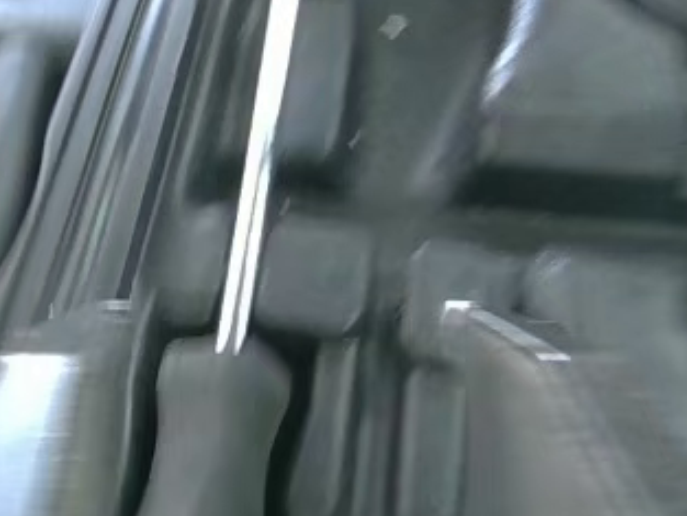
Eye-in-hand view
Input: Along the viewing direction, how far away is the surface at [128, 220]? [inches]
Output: ~5.4 in
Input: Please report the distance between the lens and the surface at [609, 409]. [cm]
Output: ~7.9 cm
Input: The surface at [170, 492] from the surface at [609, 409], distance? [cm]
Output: ~6.0 cm
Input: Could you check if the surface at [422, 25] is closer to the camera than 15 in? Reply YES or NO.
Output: YES
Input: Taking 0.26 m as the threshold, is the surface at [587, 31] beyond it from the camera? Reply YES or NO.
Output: NO
